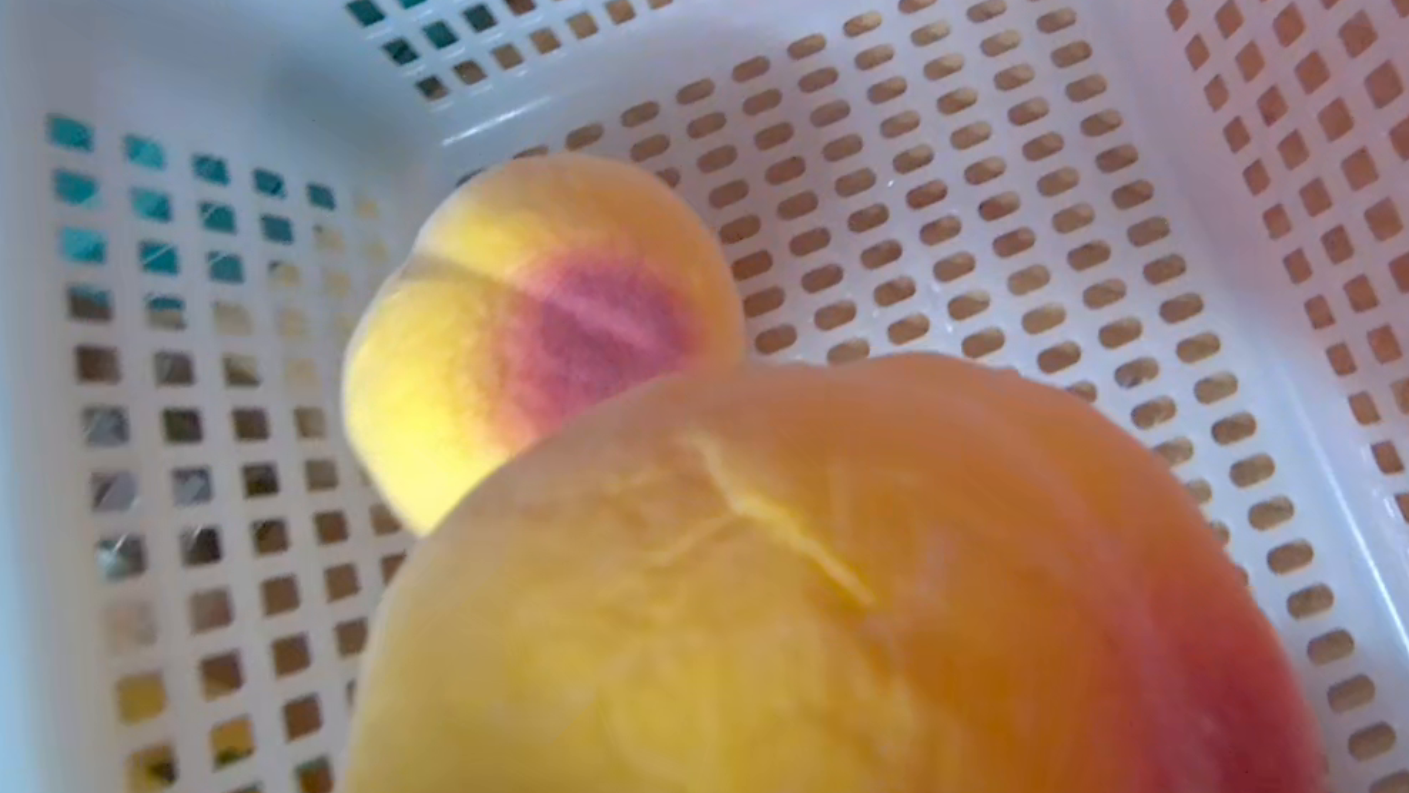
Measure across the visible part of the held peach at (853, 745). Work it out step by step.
Physical span ≈ 7.8 cm
Edge pixels: (351, 745), (1319, 745)
Span in pixels = 1319 − 351 = 968 px
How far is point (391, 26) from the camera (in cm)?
24.8
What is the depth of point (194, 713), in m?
0.18
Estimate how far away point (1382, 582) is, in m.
0.24
